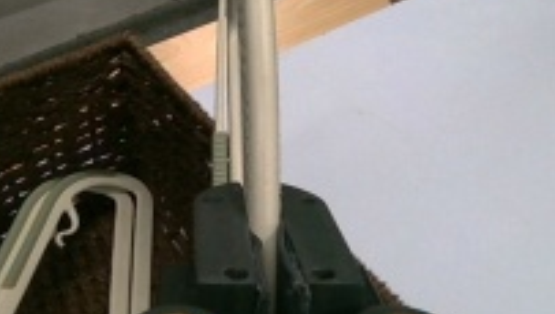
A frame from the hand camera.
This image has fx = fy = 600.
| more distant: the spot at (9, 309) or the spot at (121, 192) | spot at (121, 192) |
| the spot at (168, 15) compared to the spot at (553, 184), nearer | spot at (553, 184) |
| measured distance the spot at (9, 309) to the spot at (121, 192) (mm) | 121 |
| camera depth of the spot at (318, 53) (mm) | 538 |
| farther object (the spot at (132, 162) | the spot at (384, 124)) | spot at (384, 124) |
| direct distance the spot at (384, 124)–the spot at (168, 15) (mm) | 1260 |
